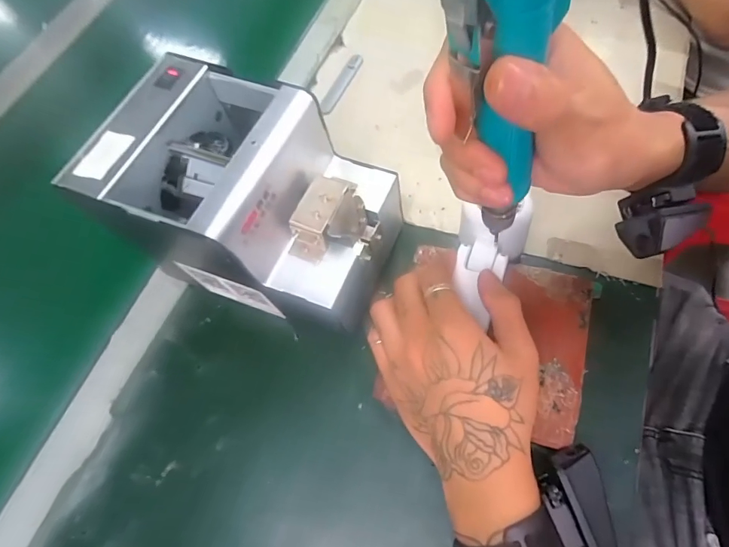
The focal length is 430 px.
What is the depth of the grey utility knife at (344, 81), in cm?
49.2
